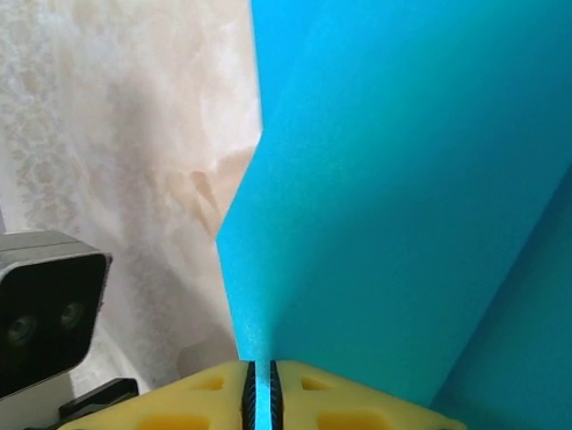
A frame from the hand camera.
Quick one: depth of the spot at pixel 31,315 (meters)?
About 0.128 meters.

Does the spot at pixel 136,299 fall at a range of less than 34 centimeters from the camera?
Yep.

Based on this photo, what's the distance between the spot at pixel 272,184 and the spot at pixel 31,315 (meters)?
About 0.092 meters.

